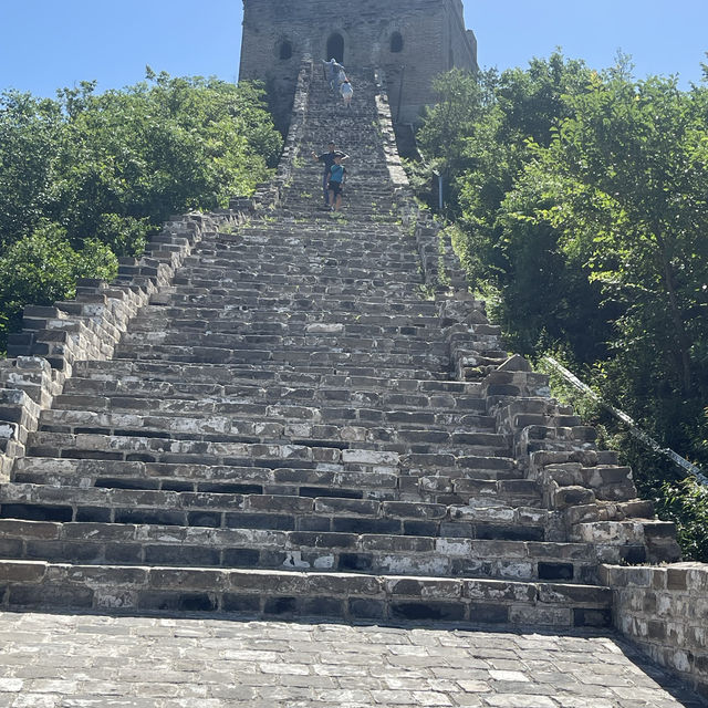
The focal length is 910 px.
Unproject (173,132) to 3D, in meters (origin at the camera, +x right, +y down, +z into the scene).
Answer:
(-4.26, -5.22, 21.34)

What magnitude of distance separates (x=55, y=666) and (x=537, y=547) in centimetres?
416

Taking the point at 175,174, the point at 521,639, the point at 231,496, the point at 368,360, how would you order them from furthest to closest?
the point at 175,174 > the point at 368,360 > the point at 231,496 > the point at 521,639

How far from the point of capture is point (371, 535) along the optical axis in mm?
7906

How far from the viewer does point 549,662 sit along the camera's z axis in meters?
6.29

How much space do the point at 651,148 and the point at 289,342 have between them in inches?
223

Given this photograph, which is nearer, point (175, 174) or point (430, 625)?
point (430, 625)

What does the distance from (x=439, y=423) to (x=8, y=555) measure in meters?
4.70

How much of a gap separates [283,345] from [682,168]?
5953mm

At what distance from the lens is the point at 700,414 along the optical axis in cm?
1179

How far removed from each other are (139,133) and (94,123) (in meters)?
1.70

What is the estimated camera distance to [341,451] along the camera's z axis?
29.9 ft

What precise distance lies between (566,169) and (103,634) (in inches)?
413

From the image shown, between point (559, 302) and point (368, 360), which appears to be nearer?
point (368, 360)

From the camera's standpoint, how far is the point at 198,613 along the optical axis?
7012 millimetres

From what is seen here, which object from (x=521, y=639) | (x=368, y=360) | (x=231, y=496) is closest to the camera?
(x=521, y=639)

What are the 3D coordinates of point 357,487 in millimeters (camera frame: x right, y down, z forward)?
(37, 1287, 8750)

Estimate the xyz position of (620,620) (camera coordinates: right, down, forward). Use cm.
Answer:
(209, 209, 712)

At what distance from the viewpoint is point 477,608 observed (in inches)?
285

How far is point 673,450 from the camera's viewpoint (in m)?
11.1

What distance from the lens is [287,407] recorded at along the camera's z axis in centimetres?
1004

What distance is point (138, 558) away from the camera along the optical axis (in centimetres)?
764

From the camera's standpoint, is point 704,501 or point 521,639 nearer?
point 521,639
